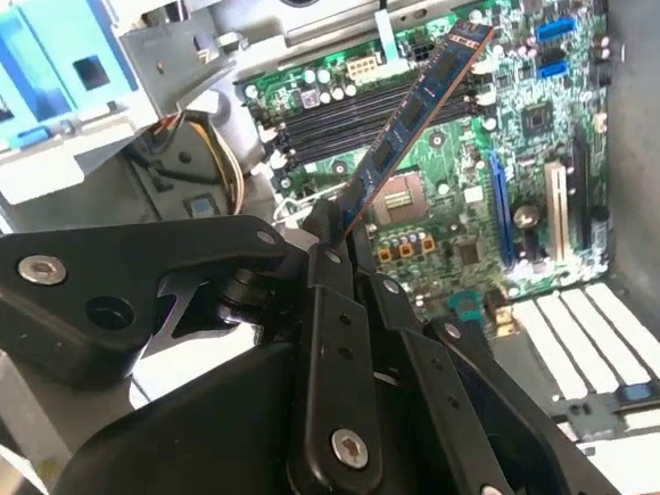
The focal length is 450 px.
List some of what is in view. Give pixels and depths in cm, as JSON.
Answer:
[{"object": "ram", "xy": [419, 110], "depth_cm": 13.8}]

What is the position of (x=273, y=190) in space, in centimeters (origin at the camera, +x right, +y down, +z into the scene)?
(-4.6, -4.6, 36.4)

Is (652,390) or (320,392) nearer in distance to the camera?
(320,392)

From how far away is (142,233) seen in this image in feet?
0.286

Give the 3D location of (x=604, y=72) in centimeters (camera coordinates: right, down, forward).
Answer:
(18.6, -11.9, 30.4)

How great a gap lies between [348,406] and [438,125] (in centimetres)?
29.4

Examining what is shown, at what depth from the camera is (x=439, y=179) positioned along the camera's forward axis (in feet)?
1.149

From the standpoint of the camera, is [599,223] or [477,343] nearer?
[477,343]

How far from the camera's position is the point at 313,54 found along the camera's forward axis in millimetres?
312

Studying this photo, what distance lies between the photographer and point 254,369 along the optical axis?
0.254 feet

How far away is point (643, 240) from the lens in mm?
331

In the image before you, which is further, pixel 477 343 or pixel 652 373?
pixel 652 373

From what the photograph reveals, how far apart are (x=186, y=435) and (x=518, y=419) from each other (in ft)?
0.221

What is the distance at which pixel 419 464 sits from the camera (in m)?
0.074

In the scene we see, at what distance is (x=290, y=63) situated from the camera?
0.313 m

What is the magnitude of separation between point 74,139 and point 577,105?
0.321 metres

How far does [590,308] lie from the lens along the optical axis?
37.5cm

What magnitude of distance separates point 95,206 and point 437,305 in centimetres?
28.7
